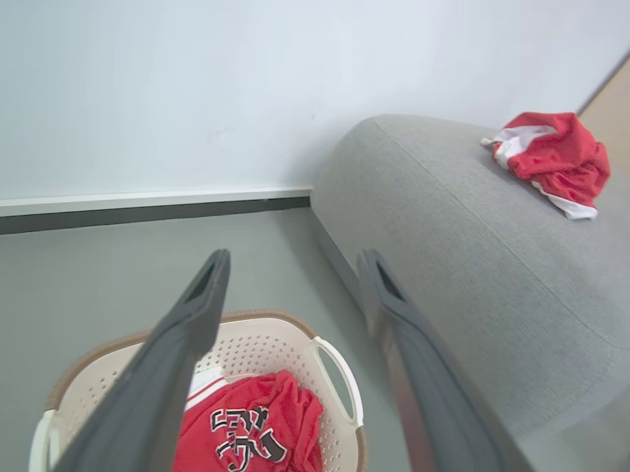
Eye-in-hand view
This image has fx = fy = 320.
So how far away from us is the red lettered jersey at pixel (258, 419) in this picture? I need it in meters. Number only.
0.400

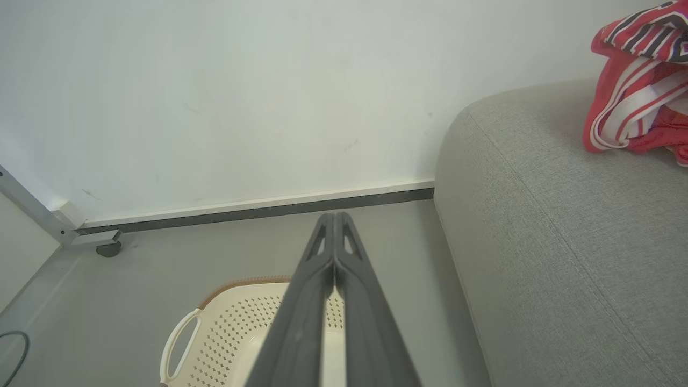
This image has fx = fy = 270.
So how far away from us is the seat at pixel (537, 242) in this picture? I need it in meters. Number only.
0.269

